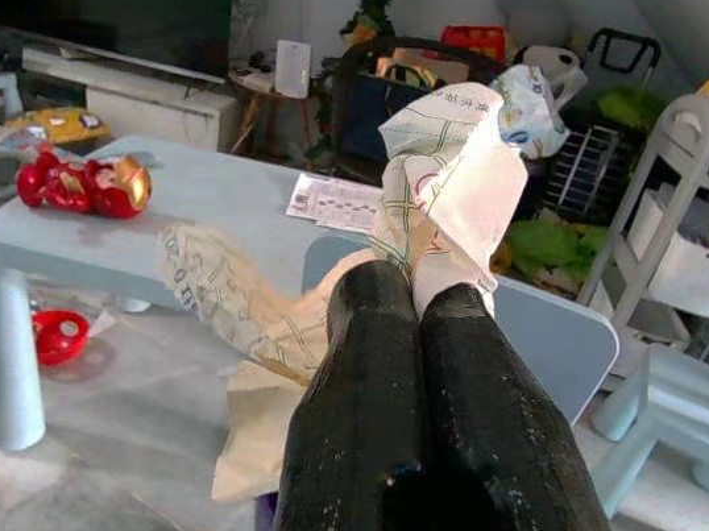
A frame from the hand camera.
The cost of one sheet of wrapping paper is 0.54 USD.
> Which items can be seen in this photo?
The view includes a table, a television on a white cabinet, crumpled printed paper, a red and gold ornament, a stool, a shelf and several bags.
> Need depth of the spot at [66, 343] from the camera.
about 1.207 m
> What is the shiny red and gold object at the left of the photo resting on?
The pale table
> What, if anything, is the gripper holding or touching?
Crumpled printed paper
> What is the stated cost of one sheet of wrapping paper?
0.54 USD
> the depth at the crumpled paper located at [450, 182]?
about 0.104 m
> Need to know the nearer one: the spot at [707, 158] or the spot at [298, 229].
the spot at [298, 229]
